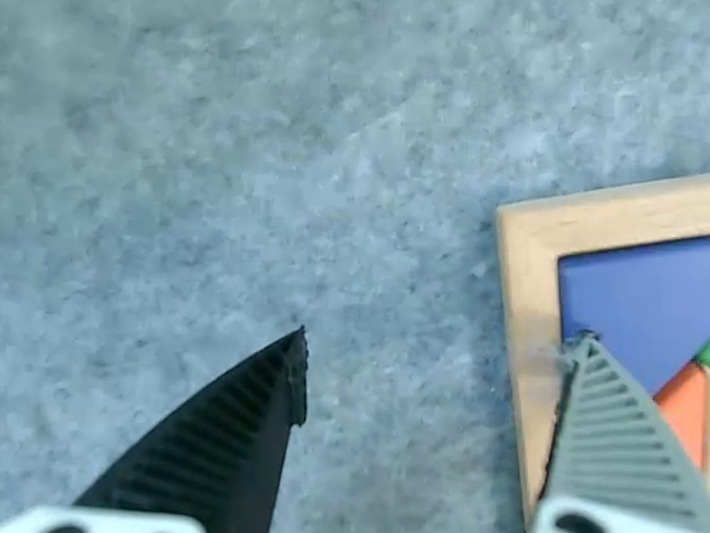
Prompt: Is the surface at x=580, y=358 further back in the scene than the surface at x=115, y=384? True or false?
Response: False

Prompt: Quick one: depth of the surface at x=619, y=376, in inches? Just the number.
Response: 4.2

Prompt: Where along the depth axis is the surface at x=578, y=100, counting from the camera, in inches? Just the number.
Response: 4.5

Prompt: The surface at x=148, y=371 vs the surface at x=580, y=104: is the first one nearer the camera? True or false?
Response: False

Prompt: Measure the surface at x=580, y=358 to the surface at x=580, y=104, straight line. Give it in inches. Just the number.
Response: 1.9

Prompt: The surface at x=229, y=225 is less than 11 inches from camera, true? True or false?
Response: True

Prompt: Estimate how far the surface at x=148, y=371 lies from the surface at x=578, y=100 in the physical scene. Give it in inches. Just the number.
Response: 4.4

